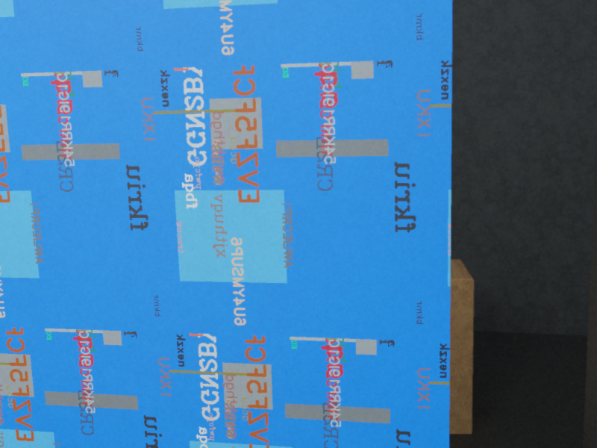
**Question:** does the camera sit more than 0.2 m from the surface at (351, 375)
**Answer:** No.

**Question:** the depth at the surface at (454, 189)?
**Answer:** 3.214 m.

**Question:** Is the camera closer to the surface at (163, 3) than to the surface at (463, 180)?
**Answer:** Yes.

**Question:** Please report the distance between the lens and the surface at (37, 184).
**Answer:** 0.173 m.

